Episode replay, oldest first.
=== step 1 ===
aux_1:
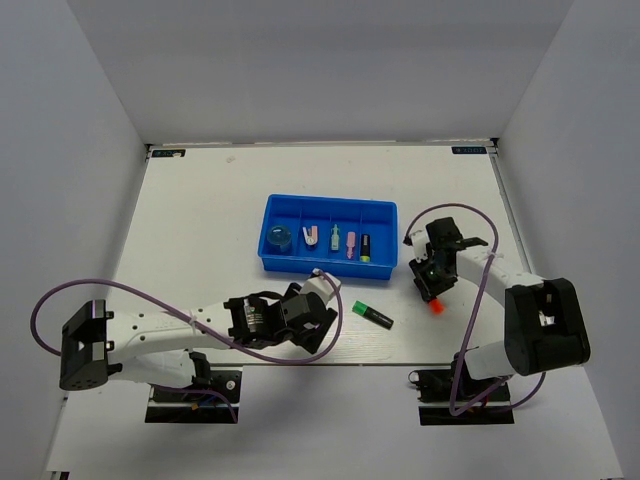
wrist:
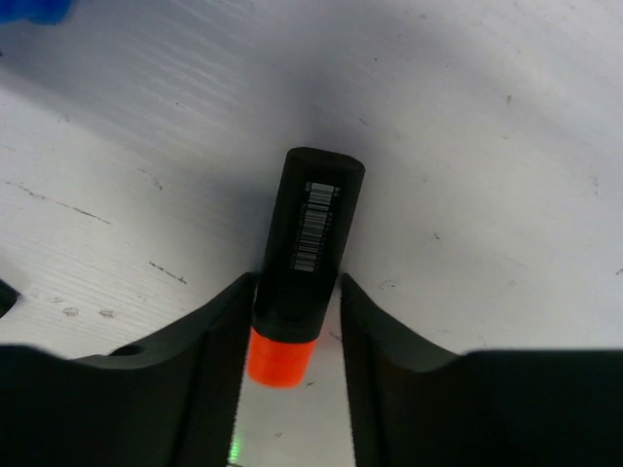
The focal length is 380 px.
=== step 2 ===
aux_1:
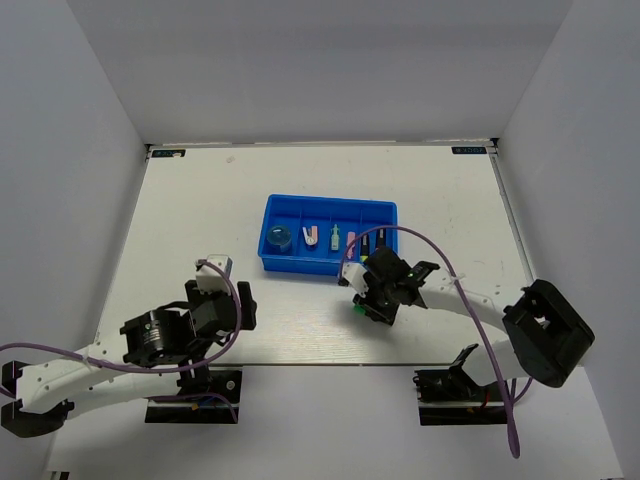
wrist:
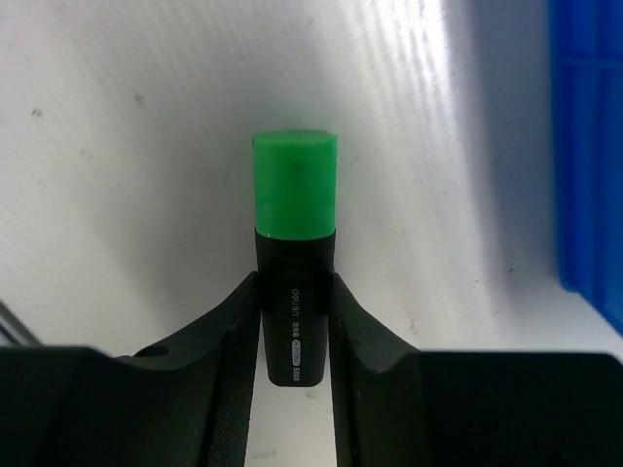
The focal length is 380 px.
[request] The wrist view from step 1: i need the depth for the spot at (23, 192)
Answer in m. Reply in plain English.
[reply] The range from the camera to the spot at (23, 192) is 0.126 metres.
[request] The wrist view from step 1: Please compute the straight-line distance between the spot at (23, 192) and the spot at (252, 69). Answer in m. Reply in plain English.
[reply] The actual distance between the spot at (23, 192) and the spot at (252, 69) is close to 0.089 metres.
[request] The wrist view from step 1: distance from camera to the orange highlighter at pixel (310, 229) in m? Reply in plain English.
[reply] The distance between the lens and the orange highlighter at pixel (310, 229) is 0.119 metres.
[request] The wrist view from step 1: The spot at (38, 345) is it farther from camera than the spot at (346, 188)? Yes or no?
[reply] yes
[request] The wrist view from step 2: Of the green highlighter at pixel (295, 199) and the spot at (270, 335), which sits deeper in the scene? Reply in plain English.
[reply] Between the green highlighter at pixel (295, 199) and the spot at (270, 335), the object deeper in the scene is the spot at (270, 335).
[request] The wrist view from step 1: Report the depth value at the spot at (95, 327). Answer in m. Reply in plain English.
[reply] The spot at (95, 327) has a depth from the camera of 0.167 metres.
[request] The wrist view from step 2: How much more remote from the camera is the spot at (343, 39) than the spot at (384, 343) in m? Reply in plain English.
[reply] The depth of the spot at (343, 39) exceeds that of the spot at (384, 343) by 0.029 metres.
